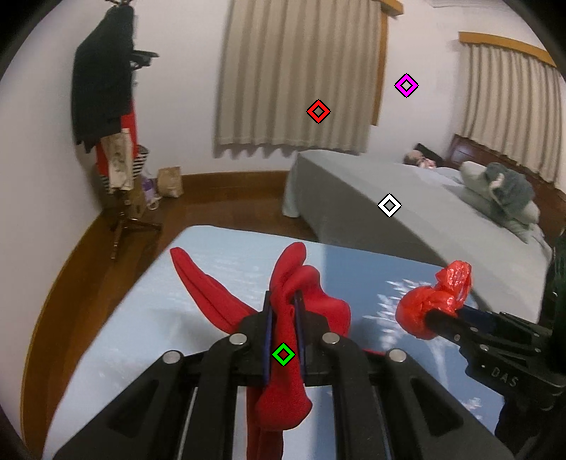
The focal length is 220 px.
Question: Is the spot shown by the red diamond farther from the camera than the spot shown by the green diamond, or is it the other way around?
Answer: spot shown by the red diamond

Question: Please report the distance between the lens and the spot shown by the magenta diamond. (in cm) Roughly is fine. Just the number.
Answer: 183

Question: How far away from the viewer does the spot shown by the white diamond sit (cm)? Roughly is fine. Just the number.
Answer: 82

